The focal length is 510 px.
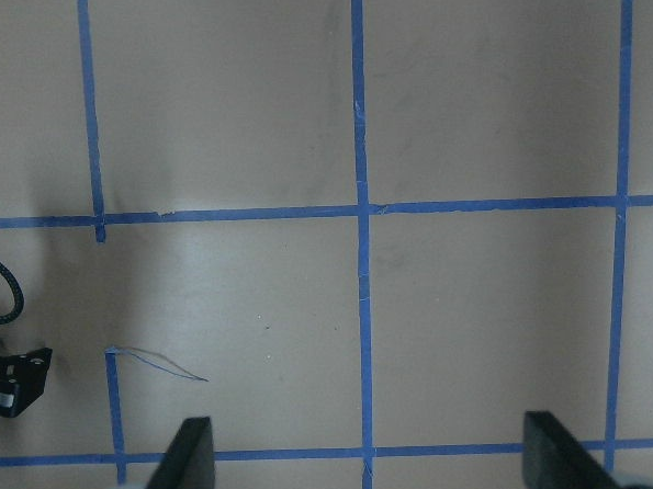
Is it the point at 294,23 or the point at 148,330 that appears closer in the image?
the point at 294,23

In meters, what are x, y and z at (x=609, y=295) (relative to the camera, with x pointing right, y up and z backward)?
(0.270, -0.049, -0.481)

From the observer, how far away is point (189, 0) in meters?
0.447

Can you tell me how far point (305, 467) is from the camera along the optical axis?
20.08 inches

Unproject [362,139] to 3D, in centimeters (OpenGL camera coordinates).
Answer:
(3.3, 9.6, -46.3)

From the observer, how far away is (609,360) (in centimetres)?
49.0

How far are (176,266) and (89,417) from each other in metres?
0.177

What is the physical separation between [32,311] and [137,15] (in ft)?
0.967

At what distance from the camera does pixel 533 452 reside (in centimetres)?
13.8

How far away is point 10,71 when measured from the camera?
0.458 meters

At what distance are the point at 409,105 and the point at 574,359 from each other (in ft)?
0.955

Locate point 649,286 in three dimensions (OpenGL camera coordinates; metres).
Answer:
(0.308, -0.040, -0.479)

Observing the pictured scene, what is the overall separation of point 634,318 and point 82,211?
1.752 feet

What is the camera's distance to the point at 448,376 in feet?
1.623

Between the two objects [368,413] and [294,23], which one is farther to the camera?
[368,413]

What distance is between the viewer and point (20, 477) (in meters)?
0.515

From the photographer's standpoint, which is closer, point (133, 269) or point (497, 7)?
point (497, 7)

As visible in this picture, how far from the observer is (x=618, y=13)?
0.444 metres

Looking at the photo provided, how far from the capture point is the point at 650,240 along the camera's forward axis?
0.473m

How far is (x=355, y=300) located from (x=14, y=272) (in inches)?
12.79

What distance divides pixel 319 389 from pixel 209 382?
109 mm
